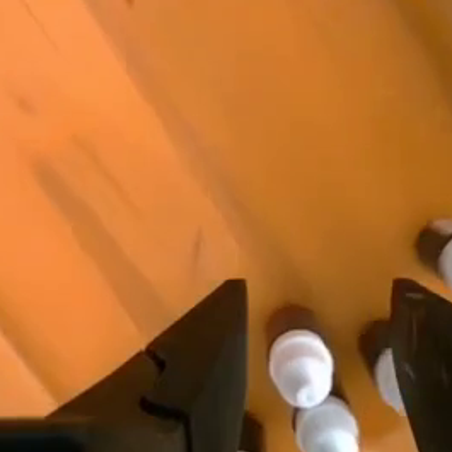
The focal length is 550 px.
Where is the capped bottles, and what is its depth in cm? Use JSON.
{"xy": [301, 364], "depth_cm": 14.8}
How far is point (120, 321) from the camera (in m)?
0.185
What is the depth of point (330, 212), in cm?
18.4
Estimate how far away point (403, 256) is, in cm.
18.6
